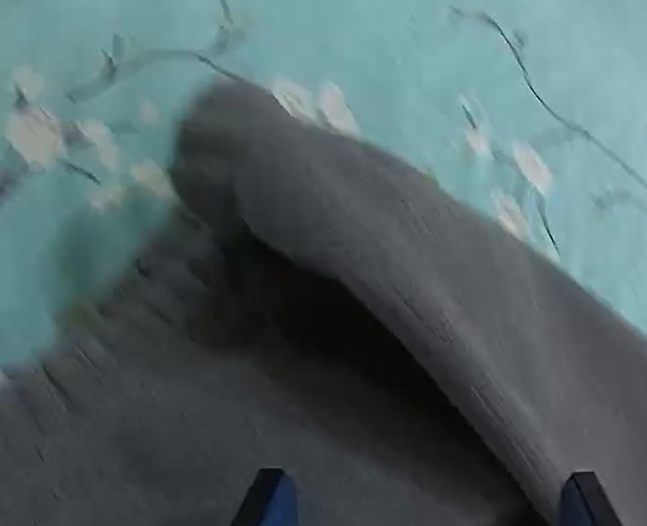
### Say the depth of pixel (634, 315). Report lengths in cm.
Roughly 31.4 centimetres.

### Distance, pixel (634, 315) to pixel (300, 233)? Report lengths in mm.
It's about 245 millimetres.

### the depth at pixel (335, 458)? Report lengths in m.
Looks like 0.173 metres.

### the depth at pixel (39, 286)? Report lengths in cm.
Around 18.9 centimetres.

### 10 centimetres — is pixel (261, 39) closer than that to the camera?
no

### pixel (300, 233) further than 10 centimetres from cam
yes

